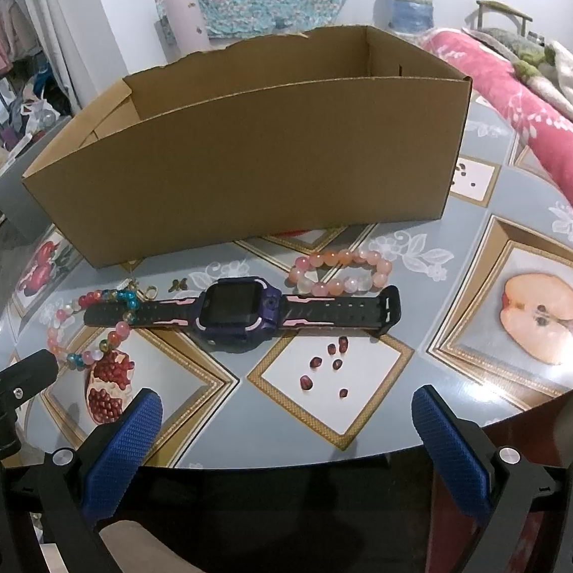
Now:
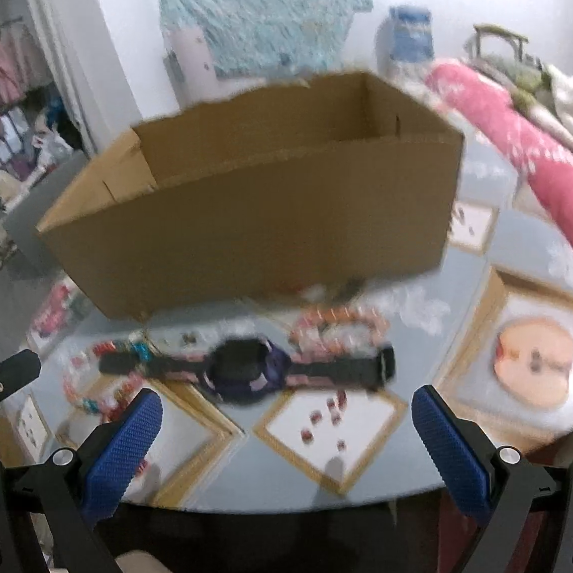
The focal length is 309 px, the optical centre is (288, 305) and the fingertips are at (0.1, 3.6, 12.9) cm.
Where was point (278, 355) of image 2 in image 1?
[275, 296]
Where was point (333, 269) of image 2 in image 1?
[334, 213]
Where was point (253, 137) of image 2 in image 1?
[248, 86]
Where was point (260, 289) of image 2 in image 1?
[256, 232]
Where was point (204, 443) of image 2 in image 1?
[196, 394]
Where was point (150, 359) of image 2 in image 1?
[137, 307]
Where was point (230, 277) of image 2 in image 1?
[226, 216]
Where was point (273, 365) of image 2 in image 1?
[270, 306]
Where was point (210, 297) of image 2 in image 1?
[202, 240]
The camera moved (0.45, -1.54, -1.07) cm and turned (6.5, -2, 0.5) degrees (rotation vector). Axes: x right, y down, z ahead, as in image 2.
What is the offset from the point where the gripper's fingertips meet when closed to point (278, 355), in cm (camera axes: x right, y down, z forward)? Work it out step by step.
Same point in image 1: (275, 296)
Lens distortion: small
Without the rotation = (275, 296) rotated by (-6.5, 2, -0.5) degrees = (286, 331)
Shift in y = 331 - 355 = -24 px
Pixels from centre = 331 - 305 = 26 px
Depth = (focal length * move down - pixels from centre * move ahead) / shift = (309 * (-1.54) - 26 * (-1.07)) / (-24) = (-475.86 - (-27.82)) / (-24) = -448.04 / (-24) = 18.7 cm
Right of the camera = (x - centre x) * depth / focal length = (278 - 288) * 18.7 / 309 = -0.6 cm
Down from the camera = (y - centre y) * depth / focal length = (355 - 305) * 18.7 / 309 = 3.0 cm
From the fingertips = (right, down, depth) - fingertips = (-0.6, 3.0, 18.7) - (0.1, 3.6, 12.9) = (-0.7, -0.6, 5.8) cm
If I closed now, would that point be between the fingertips? no
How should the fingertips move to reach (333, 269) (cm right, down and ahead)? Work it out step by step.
Same point in image 1: (334, 213)
Lens distortion: too large to triangulate
Depth: about 20.0 cm
Right of the camera = (x - centre x) * depth / focal length = (333 - 288) * 20.0 / 309 = 2.9 cm
Down from the camera = (y - centre y) * depth / focal length = (269 - 305) * 20.0 / 309 = -2.3 cm
From the fingertips = (right, down, depth) - fingertips = (2.9, -2.3, 20.0) - (0.1, 3.6, 12.9) = (2.8, -5.9, 7.1) cm
If I closed now, would that point be between the fingertips? no
